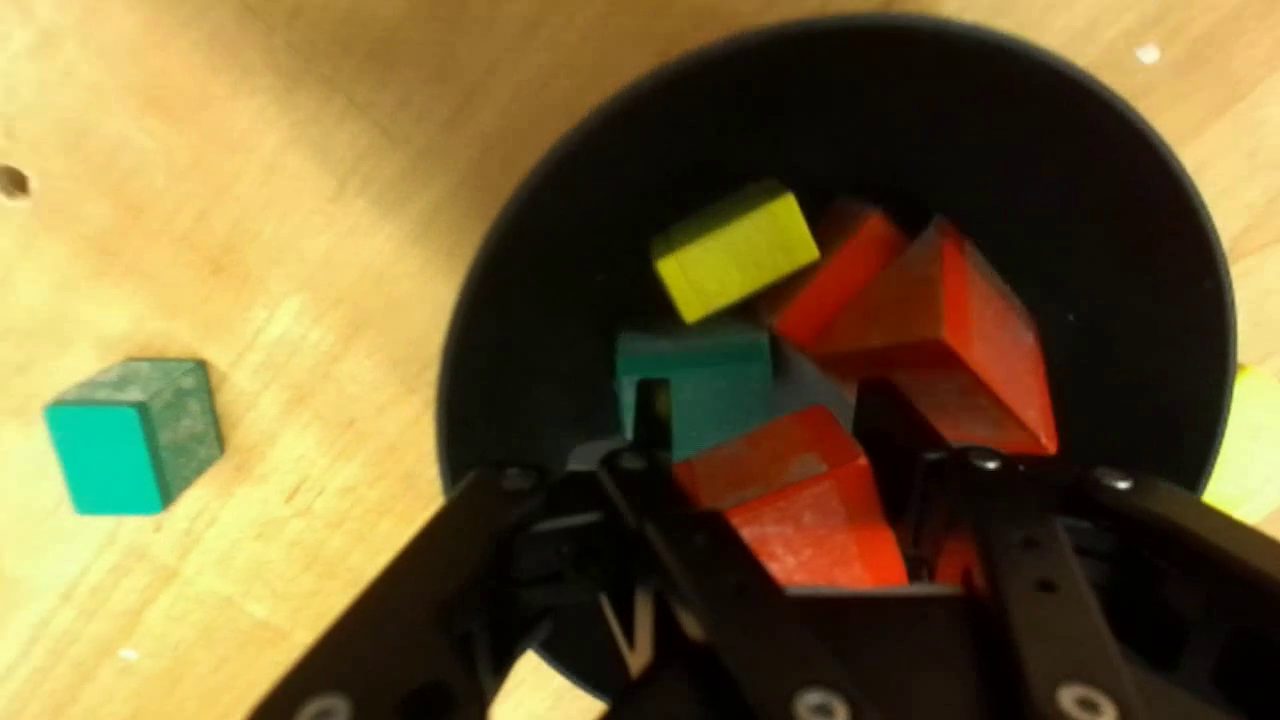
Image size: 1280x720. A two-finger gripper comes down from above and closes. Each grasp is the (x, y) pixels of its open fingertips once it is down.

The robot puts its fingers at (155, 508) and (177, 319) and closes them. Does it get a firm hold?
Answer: Yes

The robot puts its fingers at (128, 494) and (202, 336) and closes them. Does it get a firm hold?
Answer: Yes

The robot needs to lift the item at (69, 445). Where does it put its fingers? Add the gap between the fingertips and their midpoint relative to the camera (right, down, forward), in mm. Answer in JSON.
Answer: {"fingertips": [[93, 296], [220, 522]], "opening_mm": 75, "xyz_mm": [-140, 15, 214]}

